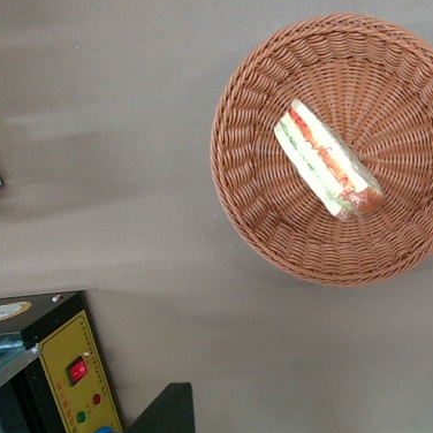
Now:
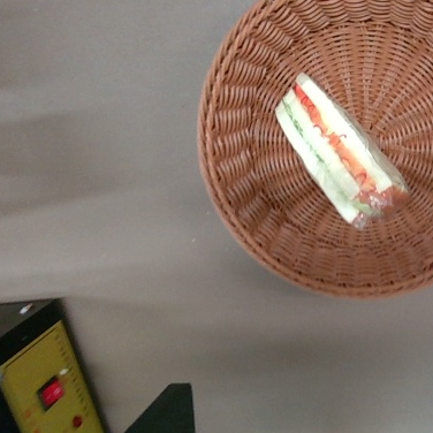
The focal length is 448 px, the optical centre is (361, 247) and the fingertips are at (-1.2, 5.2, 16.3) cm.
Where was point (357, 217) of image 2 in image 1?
[340, 211]
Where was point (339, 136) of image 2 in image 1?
[326, 149]
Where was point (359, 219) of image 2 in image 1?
[342, 212]
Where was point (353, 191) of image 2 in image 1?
[337, 190]
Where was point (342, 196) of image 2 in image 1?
[328, 195]
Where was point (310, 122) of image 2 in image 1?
[302, 138]
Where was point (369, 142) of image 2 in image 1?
[350, 154]
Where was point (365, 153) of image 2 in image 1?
[347, 162]
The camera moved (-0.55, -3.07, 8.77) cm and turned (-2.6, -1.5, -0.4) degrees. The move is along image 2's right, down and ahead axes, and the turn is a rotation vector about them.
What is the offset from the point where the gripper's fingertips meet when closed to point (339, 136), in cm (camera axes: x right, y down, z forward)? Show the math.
In image 1: (326, 149)
Lens distortion: small
Corrected for the turn = (326, 149) rotated by (2.6, 1.5, 0.4) degrees = (338, 127)
Disparity in y = 127 − 136 = -9 px, too small to triangulate
Depth ≈ 36.2 cm
Right of the camera = (x − centre x) × depth / focal length = (339 − 361) × 36.2 / 448 = -1.8 cm
Down from the camera = (y − centre y) × depth / focal length = (136 − 247) × 36.2 / 448 = -9.0 cm
Offset = (right, down, depth) − fingertips = (-1.8, -9.0, 36.2) − (-1.2, 5.2, 16.3) = (-0.6, -14.2, 19.9) cm
Between the fingers? no
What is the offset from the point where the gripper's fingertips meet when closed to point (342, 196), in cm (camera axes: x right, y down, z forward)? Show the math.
In image 1: (328, 195)
Lens distortion: small
Corrected for the turn = (328, 195) rotated by (2.6, 1.5, 0.4) degrees = (340, 174)
Disparity in y = 174 − 196 = -22 px
Pixels from centre = 174 − 247 = -73 px
Depth = (focal length × move down − pixels from centre × move ahead) / disparity = (448 × (-3.07) − (-73) × 8.77) / (-22) = (-1375.36 − (-640.21)) / (-22) = -735.15 / (-22) = 33.4 cm
Right of the camera = (x − centre x) × depth / focal length = (342 − 361) × 33.4 / 448 = -1.4 cm
Down from the camera = (y − centre y) × depth / focal length = (196 − 247) × 33.4 / 448 = -3.8 cm
Offset = (right, down, depth) − fingertips = (-1.4, -3.8, 33.4) − (-1.2, 5.2, 16.3) = (-0.2, -9.0, 17.1) cm
Between the fingers? no
